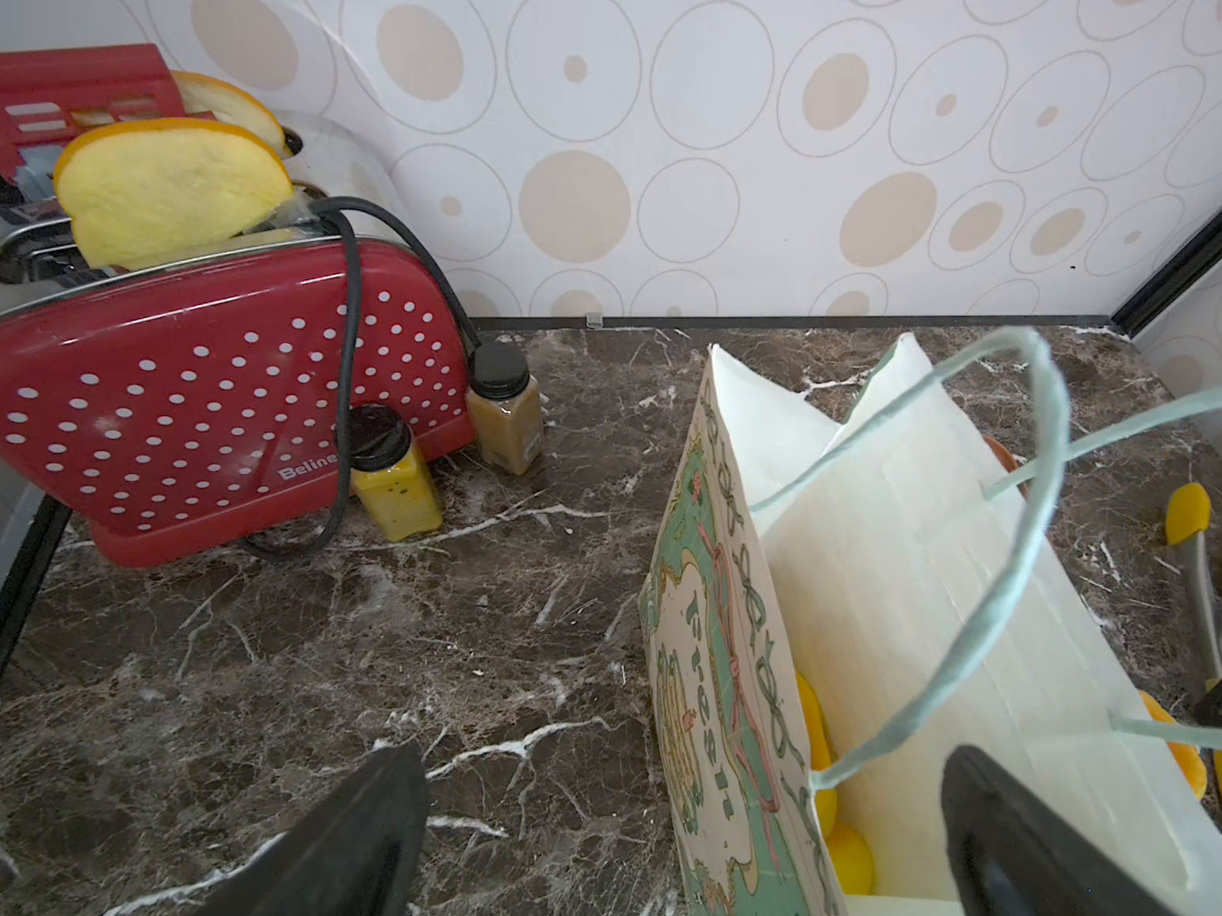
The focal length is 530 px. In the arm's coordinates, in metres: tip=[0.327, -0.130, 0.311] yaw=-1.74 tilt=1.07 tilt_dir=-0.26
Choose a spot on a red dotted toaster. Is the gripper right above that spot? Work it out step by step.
Red dotted toaster: pixel (194, 394)
Where the gripper would land: (605, 835)
Offset right in the picture ≈ -0.251 m
Offset up in the picture ≈ 0.194 m
Picture right, in the arm's axes = (cos(yaw), sin(yaw)) = (cos(-1.74), sin(-1.74)) = (-0.168, -0.986)
Picture up, in the arm's axes = (-sin(yaw), cos(yaw)) = (0.986, -0.168)
Move = offset right * picture right + offset up * picture up = -0.251 * (-0.168, -0.986) + 0.194 * (0.986, -0.168) = (0.233, 0.215) m
Goal = tip + move = (0.327, -0.130) + (0.233, 0.215) = (0.560, 0.085) m
Distance to move = sqrt(0.233^2 + 0.215^2) = 0.317 m
Lined up (within 0.02 m)? 0.317 >= 0.02, so no
